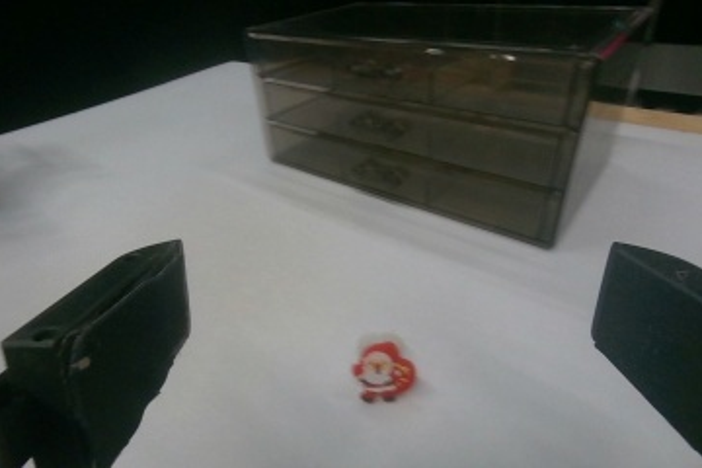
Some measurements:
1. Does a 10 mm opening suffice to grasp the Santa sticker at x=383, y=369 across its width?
No.
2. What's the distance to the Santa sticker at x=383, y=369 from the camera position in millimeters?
167 mm.
